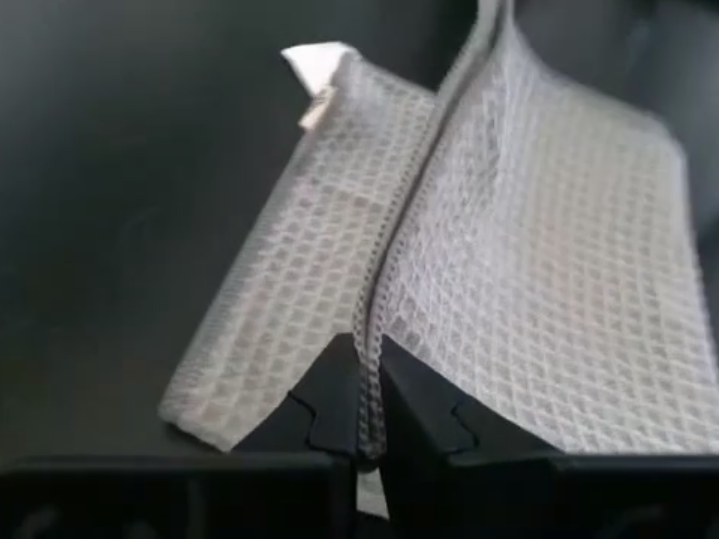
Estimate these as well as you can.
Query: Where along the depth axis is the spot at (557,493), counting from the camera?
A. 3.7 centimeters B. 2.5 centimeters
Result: A. 3.7 centimeters
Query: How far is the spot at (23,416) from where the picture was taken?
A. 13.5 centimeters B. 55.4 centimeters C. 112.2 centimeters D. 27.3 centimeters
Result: A. 13.5 centimeters
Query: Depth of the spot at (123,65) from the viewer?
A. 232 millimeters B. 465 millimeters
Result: A. 232 millimeters
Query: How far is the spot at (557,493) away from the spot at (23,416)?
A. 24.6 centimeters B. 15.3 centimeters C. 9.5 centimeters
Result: B. 15.3 centimeters
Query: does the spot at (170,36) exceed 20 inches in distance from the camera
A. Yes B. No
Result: B. No
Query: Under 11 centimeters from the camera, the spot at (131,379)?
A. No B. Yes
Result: A. No
